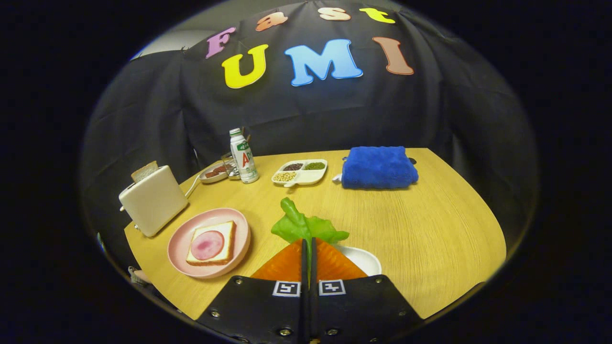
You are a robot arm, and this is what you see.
Please report the distance between the lens and the white bottle at (244, 155). Give it in millimetres. Leave out the unit.
Answer:
444
I want to know how far the white tray at (363, 260) is from the camera. Give it in millimetres. Leave out the unit.
Answer:
163
What distance separates the folded blue towel at (378, 166) from the camera in millimetres? Leave out the unit.
Answer:
326
For this image, determine the depth of the round wooden table at (431, 229). Give it in millimetres. Leave out the unit.
Answer:
187
Order point (244, 157) and the small dish at (215, 173) by distance to the camera: which is closest?
Answer:
point (244, 157)
camera to point (206, 263) distance pls
Give it in millimetres. Leave out the unit.
Answer:
165
